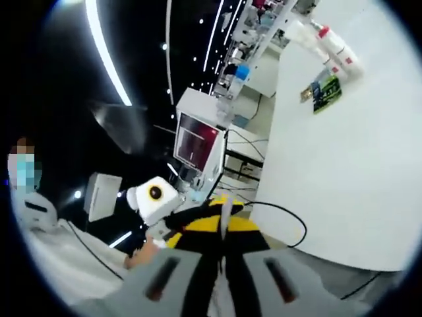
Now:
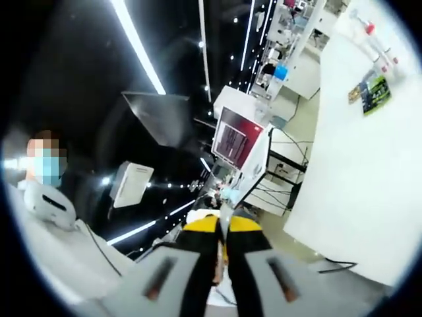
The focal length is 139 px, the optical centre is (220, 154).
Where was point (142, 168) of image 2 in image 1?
[111, 177]
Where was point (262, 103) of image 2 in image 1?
[224, 103]
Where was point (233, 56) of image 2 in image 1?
[195, 57]
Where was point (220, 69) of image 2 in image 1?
[183, 71]
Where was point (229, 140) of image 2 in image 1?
[189, 145]
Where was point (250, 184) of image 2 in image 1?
[210, 185]
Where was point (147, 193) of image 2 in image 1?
[118, 203]
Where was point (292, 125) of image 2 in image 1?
[254, 123]
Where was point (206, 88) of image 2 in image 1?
[168, 91]
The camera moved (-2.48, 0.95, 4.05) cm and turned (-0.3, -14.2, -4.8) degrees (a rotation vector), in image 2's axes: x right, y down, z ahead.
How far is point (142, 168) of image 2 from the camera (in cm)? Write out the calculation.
In image 1: (111, 177)
Lens distortion: too large to triangulate
Depth: about 243.3 cm
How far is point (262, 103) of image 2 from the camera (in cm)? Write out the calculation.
In image 1: (224, 103)
Lens distortion: too large to triangulate
Depth: about 369.8 cm
